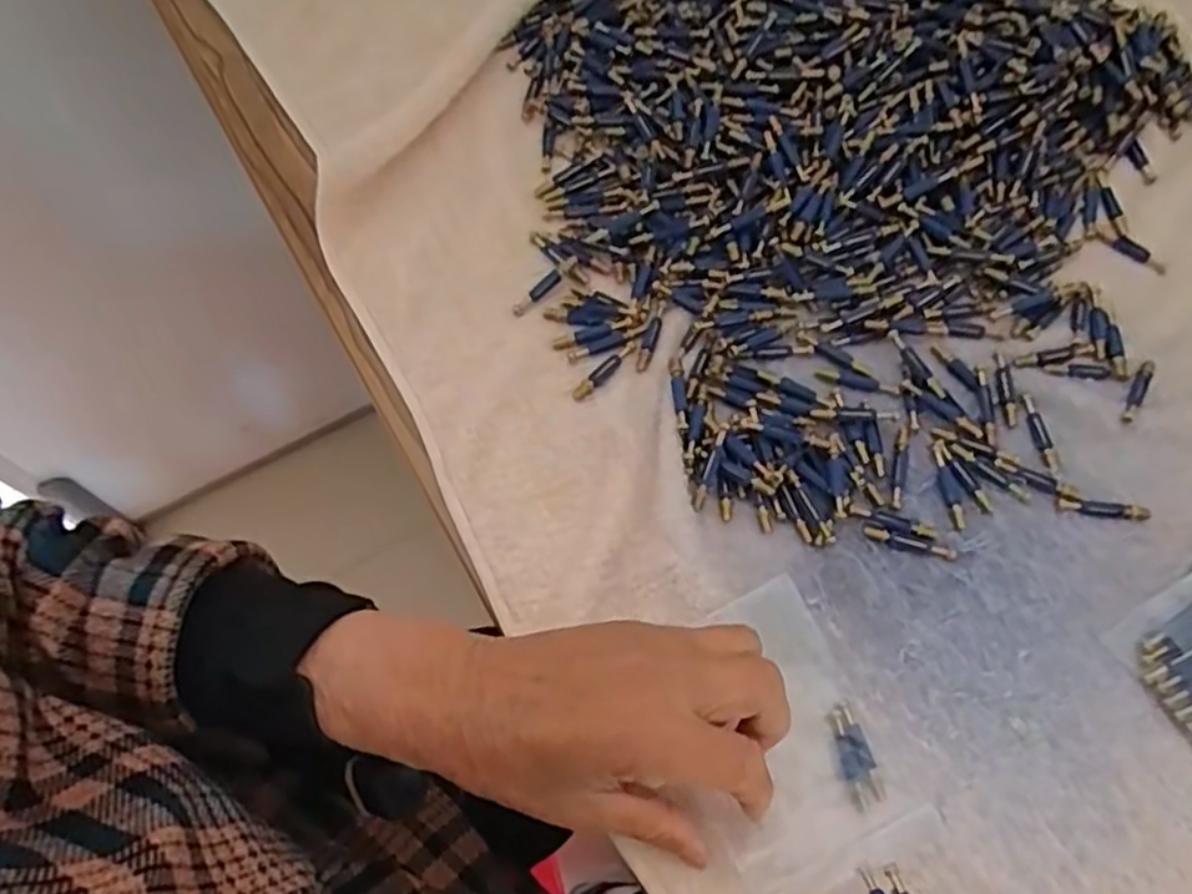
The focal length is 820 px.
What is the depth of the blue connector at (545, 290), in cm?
40.7
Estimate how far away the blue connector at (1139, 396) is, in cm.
38.5
